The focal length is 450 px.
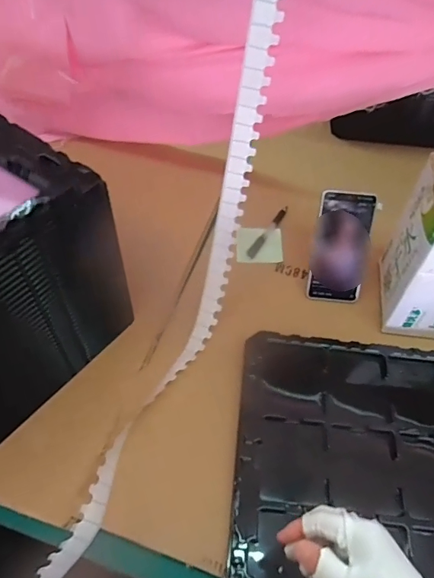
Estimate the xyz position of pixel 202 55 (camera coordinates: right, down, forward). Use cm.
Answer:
(-2.3, -37.3, 72.1)

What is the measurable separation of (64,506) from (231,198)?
1.357 ft

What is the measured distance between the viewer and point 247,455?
53.7cm

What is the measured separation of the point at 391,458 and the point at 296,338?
0.612ft

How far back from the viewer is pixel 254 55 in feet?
1.46

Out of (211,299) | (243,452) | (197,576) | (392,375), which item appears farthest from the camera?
(392,375)

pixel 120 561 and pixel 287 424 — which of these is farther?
pixel 287 424

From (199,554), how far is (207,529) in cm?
2.6

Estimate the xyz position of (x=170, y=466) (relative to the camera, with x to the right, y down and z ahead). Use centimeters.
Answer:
(-5.7, 21.5, 54.4)

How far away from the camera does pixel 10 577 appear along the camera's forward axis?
21.71 inches

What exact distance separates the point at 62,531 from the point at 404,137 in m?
1.02

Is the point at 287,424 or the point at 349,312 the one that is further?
the point at 349,312

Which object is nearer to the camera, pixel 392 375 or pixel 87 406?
pixel 87 406

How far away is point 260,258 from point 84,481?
414 millimetres

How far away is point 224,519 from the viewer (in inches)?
20.11

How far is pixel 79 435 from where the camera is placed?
0.56m

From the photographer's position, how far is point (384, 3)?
0.56m

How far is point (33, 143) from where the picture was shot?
490 mm

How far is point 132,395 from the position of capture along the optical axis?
1.995ft

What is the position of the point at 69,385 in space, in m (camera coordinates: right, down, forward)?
(-0.192, 0.126, 0.587)

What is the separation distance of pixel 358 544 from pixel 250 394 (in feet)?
0.81

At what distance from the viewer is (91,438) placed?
0.56 m

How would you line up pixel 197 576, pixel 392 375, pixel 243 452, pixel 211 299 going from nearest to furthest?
pixel 197 576 → pixel 243 452 → pixel 211 299 → pixel 392 375
